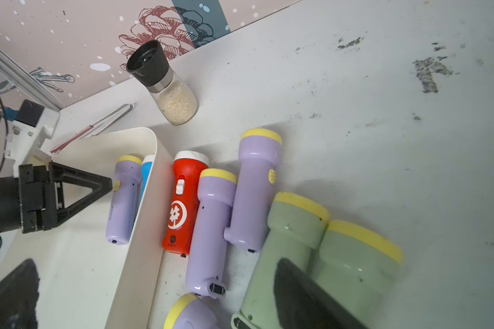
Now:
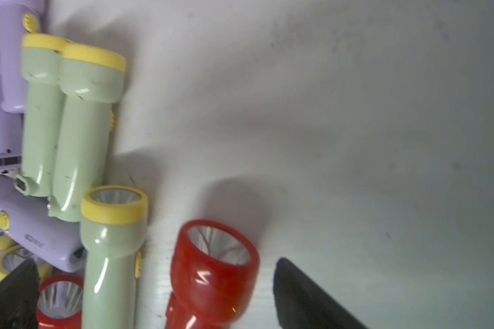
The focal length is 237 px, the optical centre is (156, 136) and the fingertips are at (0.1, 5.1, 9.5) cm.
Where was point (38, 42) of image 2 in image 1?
[301, 203]
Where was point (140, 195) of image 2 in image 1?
out of view
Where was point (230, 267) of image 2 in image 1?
out of view
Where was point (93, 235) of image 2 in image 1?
out of view
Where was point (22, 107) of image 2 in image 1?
[247, 244]
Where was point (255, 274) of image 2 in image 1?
out of view
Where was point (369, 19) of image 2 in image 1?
out of view
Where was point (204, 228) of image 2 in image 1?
out of view
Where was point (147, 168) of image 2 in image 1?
out of view
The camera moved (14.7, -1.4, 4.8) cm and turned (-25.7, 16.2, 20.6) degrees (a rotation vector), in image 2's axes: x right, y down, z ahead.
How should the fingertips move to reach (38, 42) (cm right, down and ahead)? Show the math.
Match in image 1: (301, 203)
Lens distortion: small
Without the rotation = (301, 203) rotated by (25.7, -16.2, -20.6) degrees = (217, 56)
Shift in x = 217 - 38 = 179 px
Pixels from centre = 217 - 156 = 61 px
Depth = (focal length * move right - pixels from centre * move ahead) / shift = (237 * 14.7 - 61 * 4.8) / 179 = (3483.9 - 292.8) / 179 = 3191.1 / 179 = 17.8 cm
Right of the camera ~ -8.9 cm
Down from the camera ~ -6.6 cm
From the fingertips = (right, down, depth) - fingertips = (-8.9, -6.6, 17.8) - (0.1, 5.1, 9.5) = (-9.0, -11.7, 8.3) cm
If I closed now, would that point be between the fingertips? no
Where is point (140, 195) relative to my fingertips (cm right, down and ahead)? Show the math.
Match in image 1: out of view, so can't triangulate
Depth ~ 17.2 cm
Right of the camera ~ -1.1 cm
Down from the camera ~ 4.1 cm
From the fingertips = (right, down, depth) - fingertips = (-1.1, 4.1, 17.2) - (0.1, 5.1, 9.5) = (-1.2, -1.0, 7.7) cm
If I closed now, would that point be between the fingertips? no
